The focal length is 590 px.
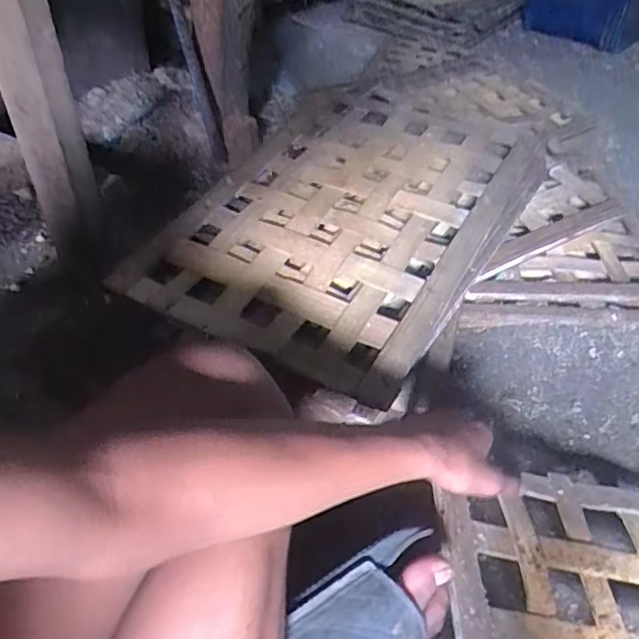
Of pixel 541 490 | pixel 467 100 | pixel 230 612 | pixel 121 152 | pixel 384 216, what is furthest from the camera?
pixel 467 100

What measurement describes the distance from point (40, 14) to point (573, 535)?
0.743 meters

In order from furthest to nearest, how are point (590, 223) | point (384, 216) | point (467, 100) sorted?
point (467, 100) > point (590, 223) > point (384, 216)

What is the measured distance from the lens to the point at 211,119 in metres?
1.043

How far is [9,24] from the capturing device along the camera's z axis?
0.569 m

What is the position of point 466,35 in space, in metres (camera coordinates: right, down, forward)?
(0.397, -0.765, 1.588)

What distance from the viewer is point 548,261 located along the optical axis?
2.715 feet

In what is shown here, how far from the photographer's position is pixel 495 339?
2.568ft

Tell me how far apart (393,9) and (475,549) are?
1492 mm

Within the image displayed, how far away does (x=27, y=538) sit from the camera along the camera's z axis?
0.791 ft

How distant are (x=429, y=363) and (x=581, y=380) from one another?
0.726ft

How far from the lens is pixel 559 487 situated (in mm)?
566

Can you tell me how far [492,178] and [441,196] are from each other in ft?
0.248

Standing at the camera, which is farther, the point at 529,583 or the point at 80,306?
the point at 80,306

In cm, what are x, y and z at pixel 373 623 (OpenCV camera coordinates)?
(3.7, 21.1, 40.9)

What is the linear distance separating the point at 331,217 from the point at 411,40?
1.040m

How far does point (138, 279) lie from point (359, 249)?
0.257 metres

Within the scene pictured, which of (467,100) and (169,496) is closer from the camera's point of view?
(169,496)

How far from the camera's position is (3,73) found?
2.022 feet

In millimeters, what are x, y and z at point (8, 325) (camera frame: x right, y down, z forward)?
(-382, 7, 723)

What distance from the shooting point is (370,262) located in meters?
0.683

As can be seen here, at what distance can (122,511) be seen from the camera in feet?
0.924

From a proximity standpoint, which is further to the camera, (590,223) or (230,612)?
(590,223)
